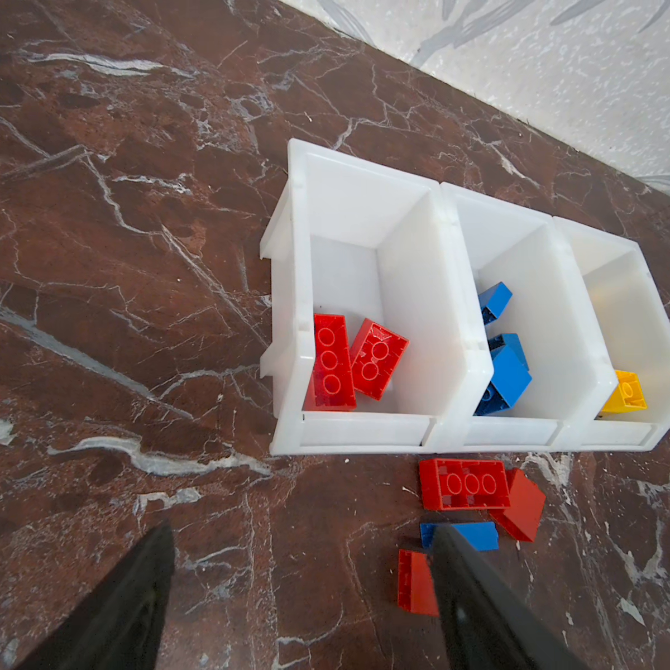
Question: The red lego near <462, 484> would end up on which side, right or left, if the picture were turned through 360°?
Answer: Right.

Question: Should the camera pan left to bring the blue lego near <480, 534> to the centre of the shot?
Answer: No.

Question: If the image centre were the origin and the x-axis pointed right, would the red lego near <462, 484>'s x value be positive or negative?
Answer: Positive.

